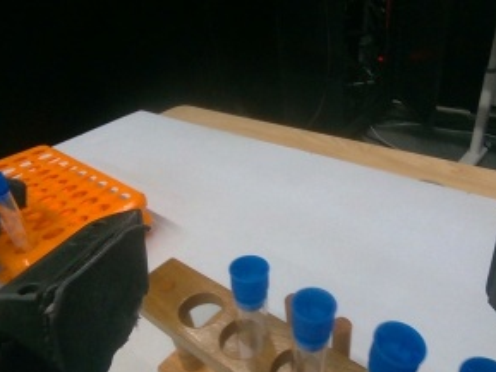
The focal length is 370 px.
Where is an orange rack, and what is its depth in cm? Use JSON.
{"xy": [76, 194], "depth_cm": 37.8}
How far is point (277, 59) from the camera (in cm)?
162.9
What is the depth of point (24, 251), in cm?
30.1
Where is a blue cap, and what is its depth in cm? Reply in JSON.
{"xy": [397, 355], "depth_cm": 11.4}
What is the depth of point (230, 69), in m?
1.741
